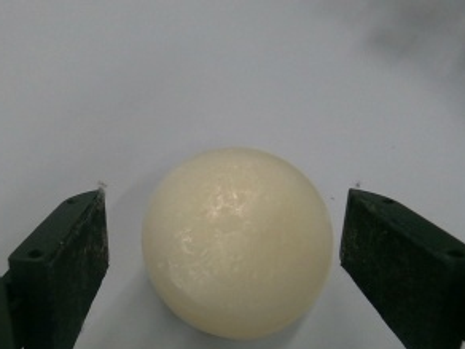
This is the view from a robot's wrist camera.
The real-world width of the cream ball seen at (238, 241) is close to 6.1 centimeters.
